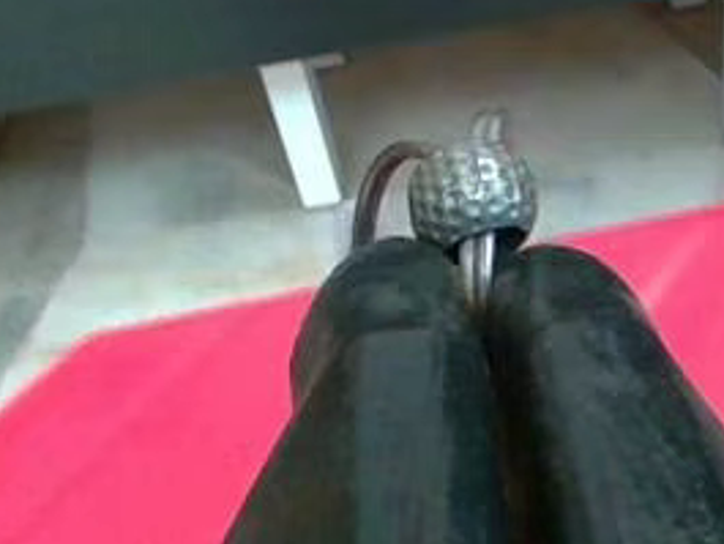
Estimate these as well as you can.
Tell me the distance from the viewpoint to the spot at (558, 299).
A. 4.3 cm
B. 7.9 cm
B
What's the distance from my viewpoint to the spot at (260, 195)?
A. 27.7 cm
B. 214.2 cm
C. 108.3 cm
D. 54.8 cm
C
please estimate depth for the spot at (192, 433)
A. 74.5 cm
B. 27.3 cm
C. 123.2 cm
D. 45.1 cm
B
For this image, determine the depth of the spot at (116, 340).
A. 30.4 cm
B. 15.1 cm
A
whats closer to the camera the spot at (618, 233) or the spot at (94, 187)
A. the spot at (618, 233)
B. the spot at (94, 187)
A
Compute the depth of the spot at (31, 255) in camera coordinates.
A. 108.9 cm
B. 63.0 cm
A
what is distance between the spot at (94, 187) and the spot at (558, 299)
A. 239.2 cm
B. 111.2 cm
B
